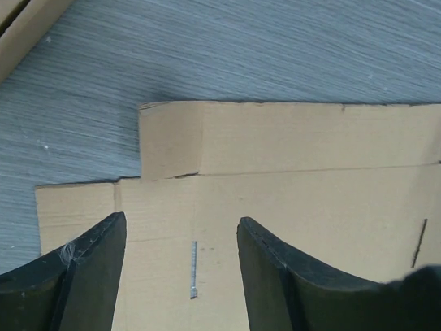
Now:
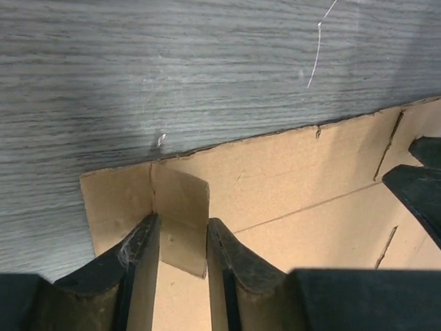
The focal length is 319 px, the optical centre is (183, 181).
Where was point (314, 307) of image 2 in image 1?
on the gripper
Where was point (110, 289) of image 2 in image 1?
on the gripper
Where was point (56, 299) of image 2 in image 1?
on the gripper
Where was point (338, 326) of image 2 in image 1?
on the gripper
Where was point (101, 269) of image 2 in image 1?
on the gripper
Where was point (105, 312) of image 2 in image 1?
on the gripper
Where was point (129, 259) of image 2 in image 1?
on the gripper
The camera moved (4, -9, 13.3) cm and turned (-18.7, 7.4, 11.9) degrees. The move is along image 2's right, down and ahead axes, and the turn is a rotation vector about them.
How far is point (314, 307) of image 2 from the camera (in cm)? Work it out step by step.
In image 1: it moves with the camera, so can't triangulate
Estimated depth ≈ 3.3 cm
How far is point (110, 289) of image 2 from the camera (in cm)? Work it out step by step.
In image 1: it moves with the camera, so can't triangulate
Estimated depth ≈ 6.3 cm
